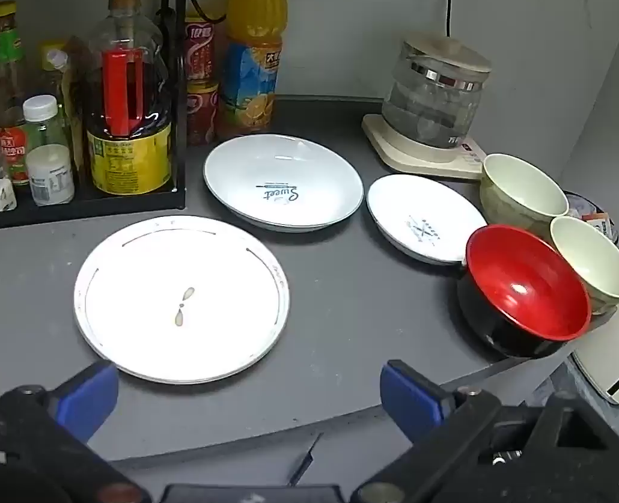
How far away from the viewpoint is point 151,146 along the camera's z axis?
45.6cm

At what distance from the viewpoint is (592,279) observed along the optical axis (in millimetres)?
565

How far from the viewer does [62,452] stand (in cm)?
6.4

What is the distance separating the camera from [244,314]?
0.414 meters

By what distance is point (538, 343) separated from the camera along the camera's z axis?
387mm

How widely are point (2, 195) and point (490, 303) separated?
0.532 meters

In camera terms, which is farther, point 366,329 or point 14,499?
point 366,329

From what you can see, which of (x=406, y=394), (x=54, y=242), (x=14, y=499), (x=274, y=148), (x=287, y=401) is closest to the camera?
(x=14, y=499)

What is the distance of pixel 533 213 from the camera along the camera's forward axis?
21.81 inches

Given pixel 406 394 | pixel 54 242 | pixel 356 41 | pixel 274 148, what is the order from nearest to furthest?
1. pixel 406 394
2. pixel 54 242
3. pixel 274 148
4. pixel 356 41

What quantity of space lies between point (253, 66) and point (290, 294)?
31.1 centimetres

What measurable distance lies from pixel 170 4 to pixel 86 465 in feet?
1.991

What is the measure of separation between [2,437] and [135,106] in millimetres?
430

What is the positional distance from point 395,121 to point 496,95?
380 mm

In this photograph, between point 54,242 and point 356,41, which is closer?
point 54,242

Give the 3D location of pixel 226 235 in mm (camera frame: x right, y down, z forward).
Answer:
(-86, -17, 462)

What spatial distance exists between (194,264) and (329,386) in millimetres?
183

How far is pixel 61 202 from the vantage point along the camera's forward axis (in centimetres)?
46.4

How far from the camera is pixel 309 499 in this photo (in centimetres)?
5.8

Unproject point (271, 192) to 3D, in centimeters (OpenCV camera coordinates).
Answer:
(-4.9, -7.6, 57.4)

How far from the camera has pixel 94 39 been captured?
381 mm

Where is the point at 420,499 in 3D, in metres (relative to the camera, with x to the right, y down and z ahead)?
(0.019, 0.039, 0.062)

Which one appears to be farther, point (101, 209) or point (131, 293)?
point (101, 209)
